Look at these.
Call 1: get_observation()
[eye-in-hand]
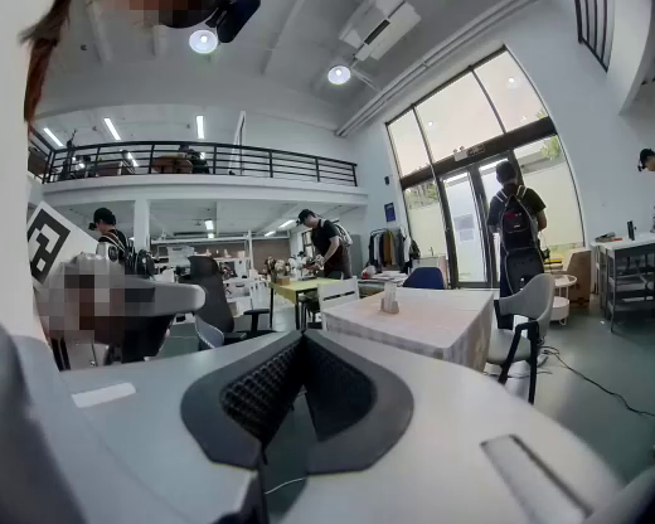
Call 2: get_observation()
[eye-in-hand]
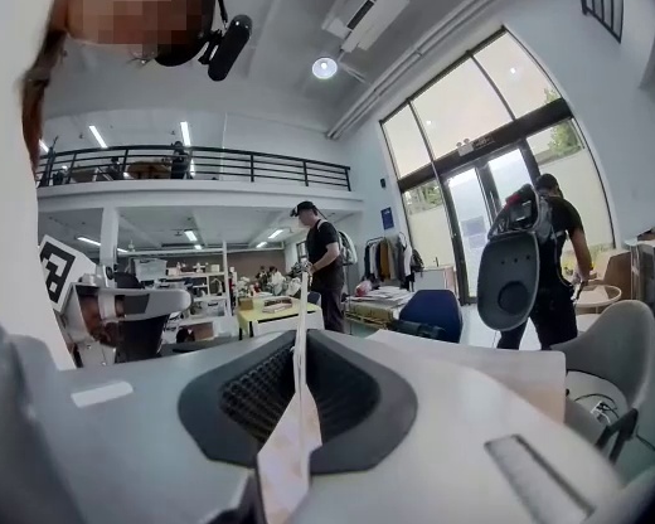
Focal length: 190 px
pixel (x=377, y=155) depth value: 4.10 m
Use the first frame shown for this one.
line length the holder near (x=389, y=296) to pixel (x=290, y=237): 7.06 m
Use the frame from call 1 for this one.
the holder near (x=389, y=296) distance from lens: 0.96 m
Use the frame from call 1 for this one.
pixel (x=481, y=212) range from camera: 3.16 m
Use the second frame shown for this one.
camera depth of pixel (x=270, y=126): 3.95 m
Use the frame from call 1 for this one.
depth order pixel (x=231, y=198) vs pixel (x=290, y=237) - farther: pixel (x=290, y=237)
